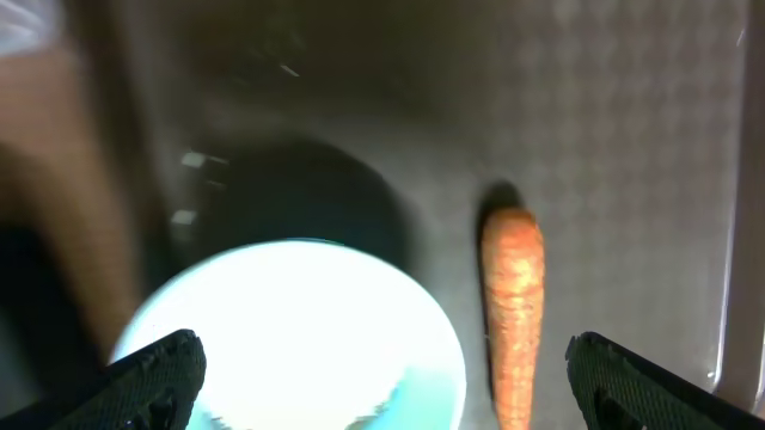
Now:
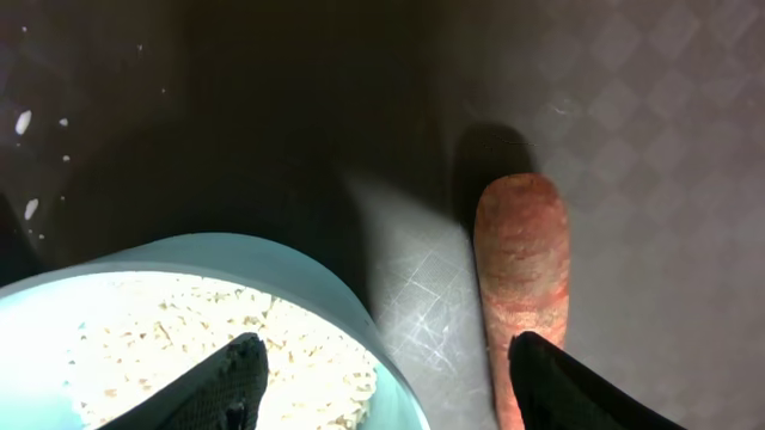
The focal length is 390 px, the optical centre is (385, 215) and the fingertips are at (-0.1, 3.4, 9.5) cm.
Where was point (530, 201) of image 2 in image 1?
[518, 224]
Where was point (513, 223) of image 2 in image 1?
[508, 237]
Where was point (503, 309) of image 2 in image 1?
[501, 296]
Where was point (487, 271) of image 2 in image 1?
[490, 270]
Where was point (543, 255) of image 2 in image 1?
[528, 259]
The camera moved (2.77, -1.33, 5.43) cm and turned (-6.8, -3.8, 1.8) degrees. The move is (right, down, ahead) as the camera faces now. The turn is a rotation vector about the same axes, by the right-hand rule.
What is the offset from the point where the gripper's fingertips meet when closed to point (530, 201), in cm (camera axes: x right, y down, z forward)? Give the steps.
Match in image 1: (518, 224)
Lens distortion: small
Without the rotation = (518, 224) rotated by (6.8, 3.8, -1.8) degrees = (548, 172)
Disparity in y = 172 - 201 = -29 px
Pixels from centre = 172 - 215 = -43 px
Depth = (focal length * move down - pixels from centre * move ahead) / disparity = (390 * (-1.33) - (-43) * 5.43) / (-29) = (-518.7 - (-233.49)) / (-29) = -285.21 / (-29) = 9.8 cm
Right of the camera = (x - centre x) * depth / focal length = (530 - 385) * 9.8 / 390 = 3.6 cm
Down from the camera = (y - centre y) * depth / focal length = (201 - 215) * 9.8 / 390 = -0.4 cm
Offset = (right, down, depth) - fingertips = (3.6, -0.4, 9.8) - (-0.1, 3.4, 9.5) = (3.7, -3.8, 0.3) cm
Would the fingertips close on that exact spot? no
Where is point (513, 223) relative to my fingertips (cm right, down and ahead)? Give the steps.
Match in image 1: (508, 237)
Lens distortion: small
Without the rotation = (508, 237) rotated by (6.8, 3.8, -1.8) degrees = (537, 186)
Disparity in y = 186 - 223 = -37 px
Pixels from centre = 186 - 215 = -29 px
Depth = (focal length * move down - pixels from centre * move ahead) / disparity = (390 * (-1.33) - (-29) * 5.43) / (-37) = (-518.7 - (-157.47)) / (-37) = -361.23 / (-37) = 9.8 cm
Right of the camera = (x - centre x) * depth / focal length = (513 - 385) * 9.8 / 390 = 3.2 cm
Down from the camera = (y - centre y) * depth / focal length = (223 - 215) * 9.8 / 390 = 0.2 cm
Offset = (right, down, depth) - fingertips = (3.2, 0.2, 9.8) - (-0.1, 3.4, 9.5) = (3.3, -3.2, 0.3) cm
Would the fingertips close on that exact spot? no
